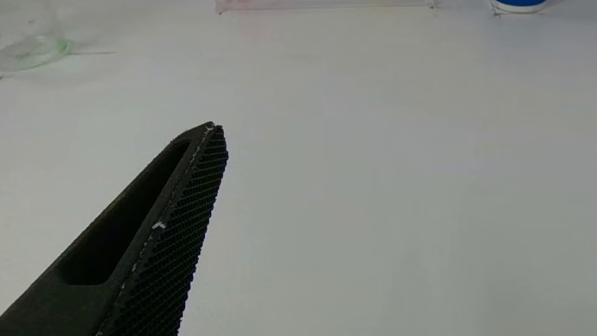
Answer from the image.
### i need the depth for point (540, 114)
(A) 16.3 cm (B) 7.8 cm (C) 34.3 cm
(C)

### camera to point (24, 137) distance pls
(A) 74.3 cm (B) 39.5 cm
(B)

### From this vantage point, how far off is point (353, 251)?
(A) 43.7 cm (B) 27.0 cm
(B)

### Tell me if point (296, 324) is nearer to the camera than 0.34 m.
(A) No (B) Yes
(B)

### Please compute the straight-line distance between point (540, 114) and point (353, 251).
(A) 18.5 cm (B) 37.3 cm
(A)

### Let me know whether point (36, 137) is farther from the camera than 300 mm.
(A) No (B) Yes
(B)

